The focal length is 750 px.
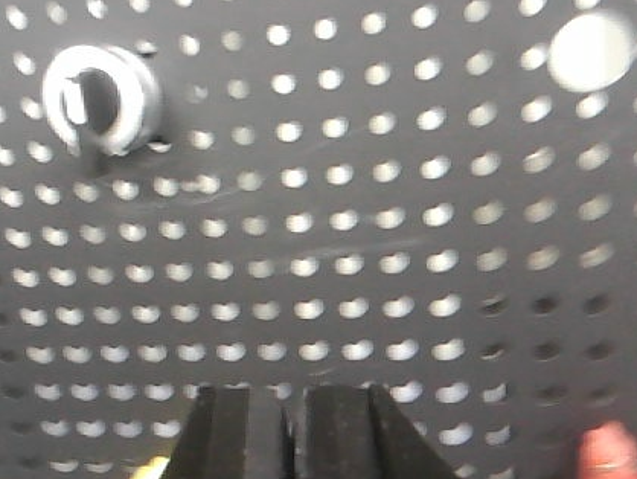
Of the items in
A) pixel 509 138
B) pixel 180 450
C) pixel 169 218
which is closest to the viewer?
pixel 180 450

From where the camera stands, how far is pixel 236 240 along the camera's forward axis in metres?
0.278

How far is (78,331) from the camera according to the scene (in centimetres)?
30.3

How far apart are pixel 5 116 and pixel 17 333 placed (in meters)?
0.089

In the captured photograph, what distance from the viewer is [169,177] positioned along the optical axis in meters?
0.278

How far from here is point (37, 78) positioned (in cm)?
28.0

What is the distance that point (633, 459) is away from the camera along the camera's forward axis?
0.868ft

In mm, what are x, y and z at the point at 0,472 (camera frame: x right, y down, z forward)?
(-140, 103, 331)

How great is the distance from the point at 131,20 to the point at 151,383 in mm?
140

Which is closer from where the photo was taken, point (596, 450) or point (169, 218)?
point (596, 450)

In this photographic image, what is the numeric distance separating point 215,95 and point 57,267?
9.8 centimetres

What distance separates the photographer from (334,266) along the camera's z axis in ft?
0.889

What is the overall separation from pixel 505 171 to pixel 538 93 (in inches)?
1.04

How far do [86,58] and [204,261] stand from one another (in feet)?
0.275

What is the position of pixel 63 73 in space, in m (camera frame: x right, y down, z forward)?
(-0.088, -0.057, 0.258)

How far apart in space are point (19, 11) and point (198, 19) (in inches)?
2.77

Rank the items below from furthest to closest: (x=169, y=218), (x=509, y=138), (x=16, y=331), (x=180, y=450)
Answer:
(x=16, y=331), (x=169, y=218), (x=509, y=138), (x=180, y=450)

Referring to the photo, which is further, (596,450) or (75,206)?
(75,206)

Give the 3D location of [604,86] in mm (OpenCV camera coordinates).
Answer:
(88, -48, 239)

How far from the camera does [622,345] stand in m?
0.253

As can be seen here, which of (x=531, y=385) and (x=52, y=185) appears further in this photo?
(x=52, y=185)

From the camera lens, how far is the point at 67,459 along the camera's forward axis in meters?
0.319

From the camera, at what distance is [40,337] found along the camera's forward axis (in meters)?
0.308
